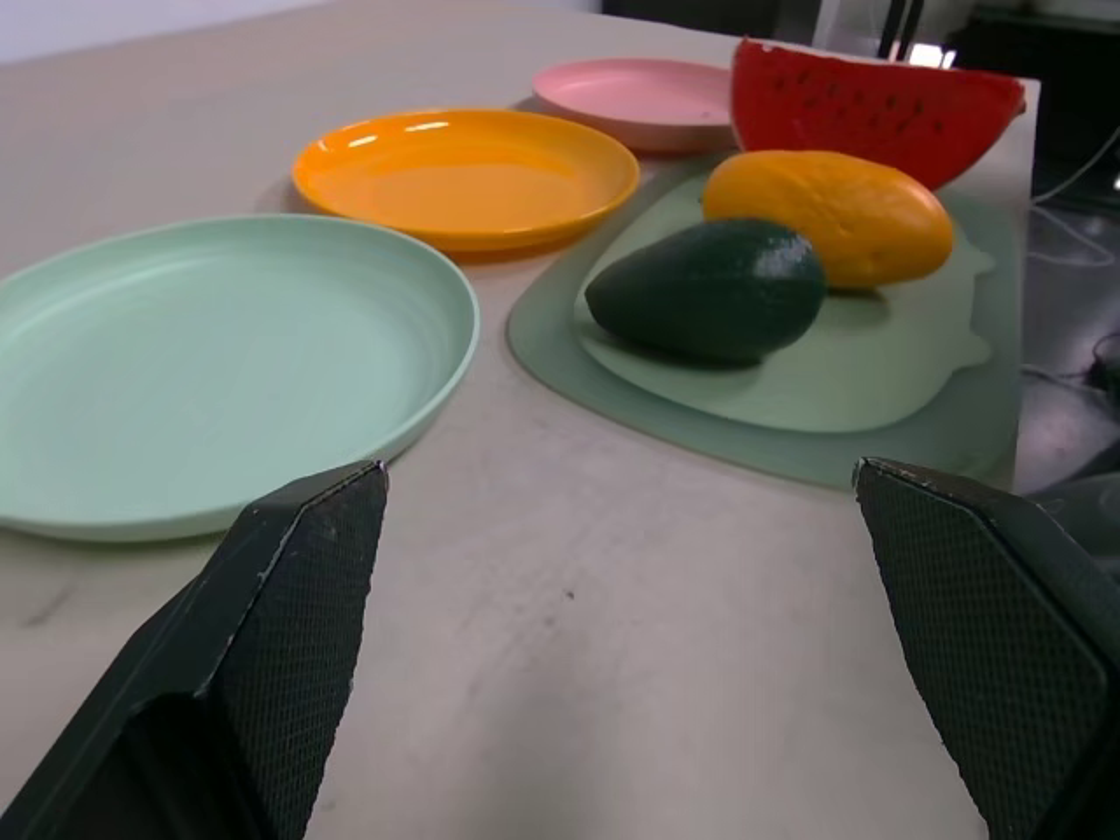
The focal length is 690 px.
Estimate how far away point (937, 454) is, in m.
0.23
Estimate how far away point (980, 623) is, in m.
0.07
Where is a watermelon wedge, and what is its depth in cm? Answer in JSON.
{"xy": [923, 121], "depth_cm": 35.9}
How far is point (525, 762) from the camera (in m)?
0.15
